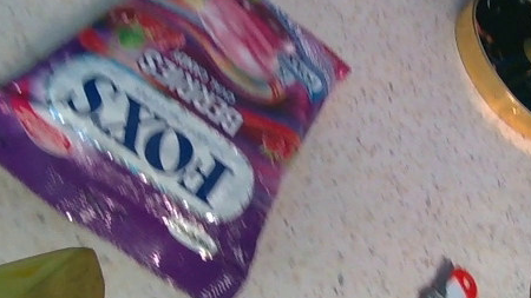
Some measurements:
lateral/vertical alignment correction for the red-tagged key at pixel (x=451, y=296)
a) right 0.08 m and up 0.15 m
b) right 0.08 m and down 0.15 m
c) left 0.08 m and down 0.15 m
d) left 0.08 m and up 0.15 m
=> b) right 0.08 m and down 0.15 m
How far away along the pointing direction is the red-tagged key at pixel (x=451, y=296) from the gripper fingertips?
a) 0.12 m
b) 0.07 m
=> a) 0.12 m
